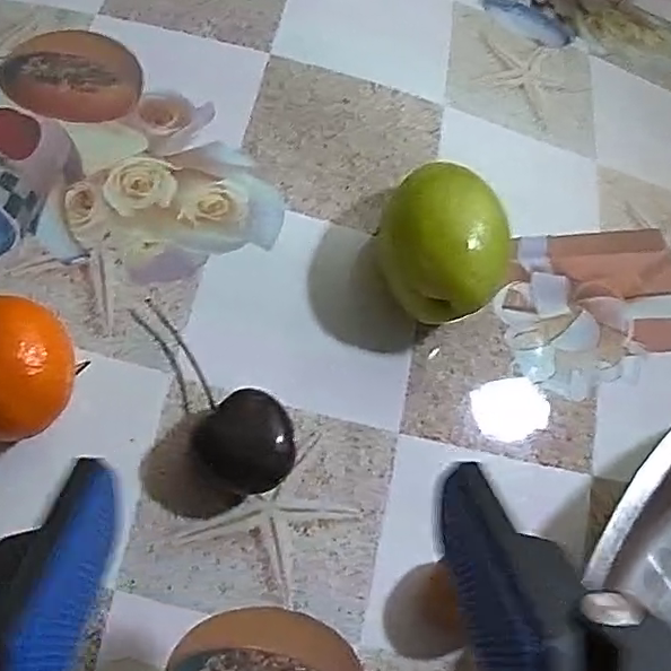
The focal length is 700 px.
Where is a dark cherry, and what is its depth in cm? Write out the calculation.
Pixel: (245, 455)
Edges: (209, 410), (288, 473)
Size in pixels = √((288 − 209)² + (473 − 410)²) = 101 px
Actual size ≈ 2.6 cm
Distance from the camera = focal length × actual size / size in pixels = 700 × 2.6 / 101 = 18.0 cm
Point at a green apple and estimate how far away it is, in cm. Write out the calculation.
Pixel: (442, 242)
Edges: (408, 174), (477, 312)
Size in pixels = √((477 − 408)² + (312 − 174)²) = 154 px
Actual size ≈ 4.4 cm
Distance from the camera = focal length × actual size / size in pixels = 700 × 4.4 / 154 = 20.0 cm
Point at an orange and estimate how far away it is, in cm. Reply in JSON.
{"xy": [6, 365], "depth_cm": 15.6}
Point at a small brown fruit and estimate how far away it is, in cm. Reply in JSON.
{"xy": [425, 604], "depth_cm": 17.6}
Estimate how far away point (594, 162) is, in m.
0.250
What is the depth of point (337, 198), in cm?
22.5
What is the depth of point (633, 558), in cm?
18.4
